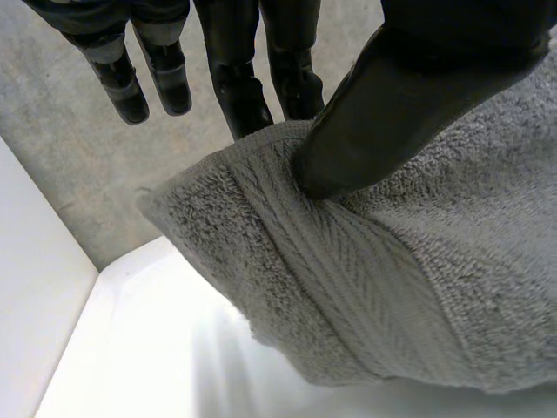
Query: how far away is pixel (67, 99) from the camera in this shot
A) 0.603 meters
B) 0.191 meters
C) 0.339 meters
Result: A)
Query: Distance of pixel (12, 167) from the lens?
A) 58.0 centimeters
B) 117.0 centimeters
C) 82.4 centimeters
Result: A)
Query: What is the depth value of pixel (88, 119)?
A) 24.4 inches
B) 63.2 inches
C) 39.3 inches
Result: A)
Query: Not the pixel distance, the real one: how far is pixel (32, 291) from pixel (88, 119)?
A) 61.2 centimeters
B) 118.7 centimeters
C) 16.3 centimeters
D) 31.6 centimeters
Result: D)
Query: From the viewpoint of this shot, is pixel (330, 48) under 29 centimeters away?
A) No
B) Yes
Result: A)
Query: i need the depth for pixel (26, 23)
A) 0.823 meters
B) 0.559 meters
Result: B)
